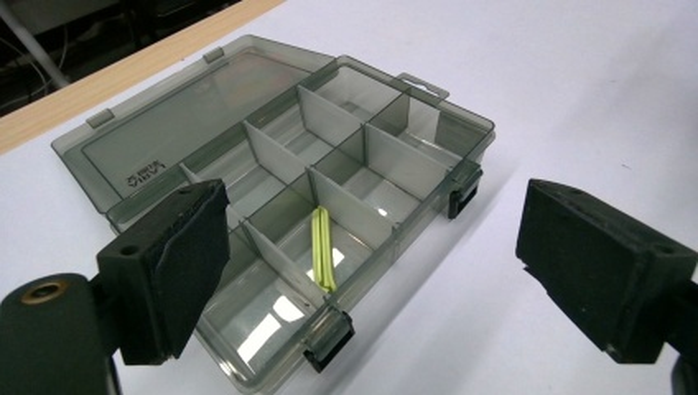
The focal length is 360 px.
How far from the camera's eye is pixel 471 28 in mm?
365

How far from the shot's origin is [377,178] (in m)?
0.248

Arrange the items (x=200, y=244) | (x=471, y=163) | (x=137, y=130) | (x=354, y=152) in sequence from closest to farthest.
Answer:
(x=200, y=244)
(x=471, y=163)
(x=354, y=152)
(x=137, y=130)

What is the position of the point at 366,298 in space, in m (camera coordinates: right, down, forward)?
(0.010, 0.056, 0.197)

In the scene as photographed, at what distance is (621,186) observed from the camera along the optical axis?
23.4 centimetres

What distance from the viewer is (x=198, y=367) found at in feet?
0.589

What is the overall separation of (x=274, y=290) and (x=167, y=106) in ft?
0.666

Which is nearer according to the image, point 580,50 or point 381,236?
point 381,236

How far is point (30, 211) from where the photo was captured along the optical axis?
9.79 inches

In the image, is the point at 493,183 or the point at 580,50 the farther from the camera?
the point at 580,50

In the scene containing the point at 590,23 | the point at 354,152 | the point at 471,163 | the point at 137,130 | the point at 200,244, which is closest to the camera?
the point at 200,244

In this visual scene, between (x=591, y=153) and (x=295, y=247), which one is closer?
(x=295, y=247)

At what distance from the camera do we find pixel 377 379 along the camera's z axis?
17.2cm

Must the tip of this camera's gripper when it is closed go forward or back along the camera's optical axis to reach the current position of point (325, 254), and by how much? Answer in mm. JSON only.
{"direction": "forward", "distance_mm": 88}

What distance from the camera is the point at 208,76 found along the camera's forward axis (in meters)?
0.329

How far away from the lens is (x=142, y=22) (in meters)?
1.030

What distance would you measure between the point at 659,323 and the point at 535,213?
1.31 inches

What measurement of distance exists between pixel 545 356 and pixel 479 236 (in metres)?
0.072

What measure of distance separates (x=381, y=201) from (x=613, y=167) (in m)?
0.163

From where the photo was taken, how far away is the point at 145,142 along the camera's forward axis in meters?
0.279

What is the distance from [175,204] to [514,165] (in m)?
0.231

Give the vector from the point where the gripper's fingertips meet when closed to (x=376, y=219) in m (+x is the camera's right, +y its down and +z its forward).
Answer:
(0.004, 0.005, 0.074)

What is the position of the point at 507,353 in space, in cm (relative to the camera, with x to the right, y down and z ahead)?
(8.0, 7.8, 17.6)

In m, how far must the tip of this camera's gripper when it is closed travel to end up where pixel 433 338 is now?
0.102

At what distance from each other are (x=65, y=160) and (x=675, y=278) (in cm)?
34.0

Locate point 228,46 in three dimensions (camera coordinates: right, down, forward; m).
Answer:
(-0.117, -0.148, 0.349)

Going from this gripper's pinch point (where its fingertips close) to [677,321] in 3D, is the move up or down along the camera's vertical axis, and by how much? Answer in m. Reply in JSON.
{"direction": "down", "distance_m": 0.016}
